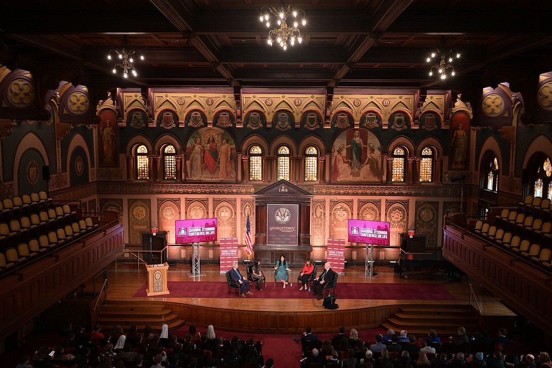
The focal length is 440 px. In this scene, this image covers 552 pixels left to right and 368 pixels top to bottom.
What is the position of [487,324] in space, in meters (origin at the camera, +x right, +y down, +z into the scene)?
(7.46, 4.95, 15.47)

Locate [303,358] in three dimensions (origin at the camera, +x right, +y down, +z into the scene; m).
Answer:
(0.77, 4.85, 12.25)

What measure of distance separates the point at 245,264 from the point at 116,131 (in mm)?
9174

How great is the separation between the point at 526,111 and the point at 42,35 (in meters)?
13.1

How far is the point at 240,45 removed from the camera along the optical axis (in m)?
12.8

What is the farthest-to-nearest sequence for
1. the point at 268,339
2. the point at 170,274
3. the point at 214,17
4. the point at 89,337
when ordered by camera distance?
the point at 170,274
the point at 268,339
the point at 89,337
the point at 214,17

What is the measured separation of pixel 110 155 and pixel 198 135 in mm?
4567

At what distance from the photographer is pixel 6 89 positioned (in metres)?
14.0

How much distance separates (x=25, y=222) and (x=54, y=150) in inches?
209

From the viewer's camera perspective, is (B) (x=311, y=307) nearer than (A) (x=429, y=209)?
Yes

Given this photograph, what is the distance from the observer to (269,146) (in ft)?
72.2

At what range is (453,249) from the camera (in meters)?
17.5

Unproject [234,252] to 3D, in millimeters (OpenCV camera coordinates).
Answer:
(-1879, 3083, 19815)

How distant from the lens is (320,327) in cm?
1614

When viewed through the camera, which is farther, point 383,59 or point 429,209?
point 429,209

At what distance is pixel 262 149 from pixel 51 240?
430 inches

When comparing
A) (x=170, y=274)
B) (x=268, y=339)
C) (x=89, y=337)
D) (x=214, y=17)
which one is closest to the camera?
(x=214, y=17)

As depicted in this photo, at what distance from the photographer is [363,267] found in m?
21.9

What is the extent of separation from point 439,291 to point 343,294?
13.5 feet

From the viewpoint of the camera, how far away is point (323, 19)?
367 inches

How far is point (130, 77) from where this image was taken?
55.4 feet

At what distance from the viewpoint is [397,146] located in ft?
72.0

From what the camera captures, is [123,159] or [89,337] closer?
[89,337]
